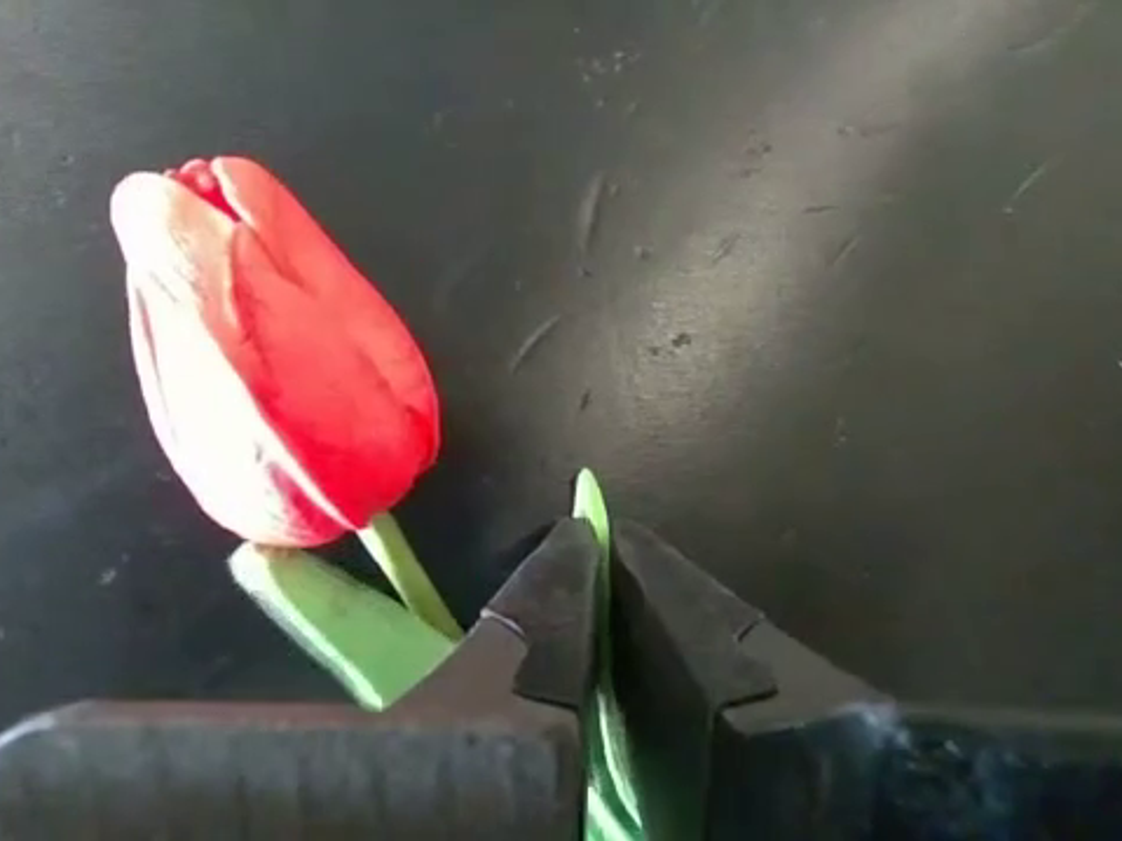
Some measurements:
If you cut the photo in half but wanted to keep the green leaf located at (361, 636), which half would you throw away, right or left?
[1] left
[2] right

2

If someone accidentally deleted half the image and the green leaf vanished, which half went, left or right?
[1] left
[2] right

1

